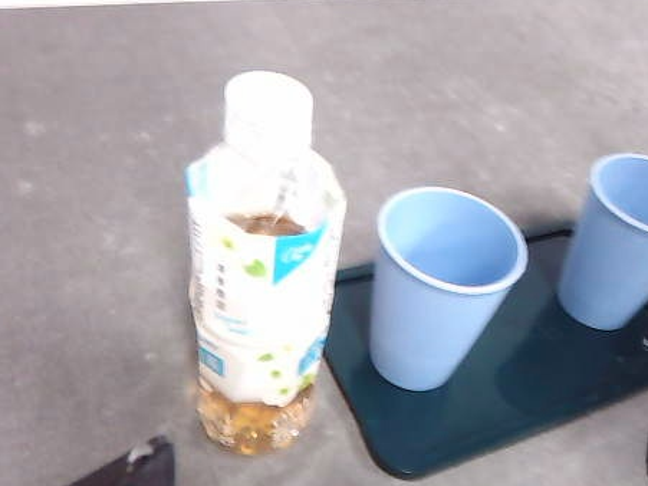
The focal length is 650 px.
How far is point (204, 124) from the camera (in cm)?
55.4
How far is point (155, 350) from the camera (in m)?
0.396
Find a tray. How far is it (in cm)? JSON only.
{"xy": [538, 371], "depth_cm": 44.3}
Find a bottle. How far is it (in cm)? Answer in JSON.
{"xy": [266, 199], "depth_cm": 25.8}
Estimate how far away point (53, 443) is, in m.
0.346
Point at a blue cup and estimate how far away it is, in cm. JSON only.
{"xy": [451, 258], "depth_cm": 40.4}
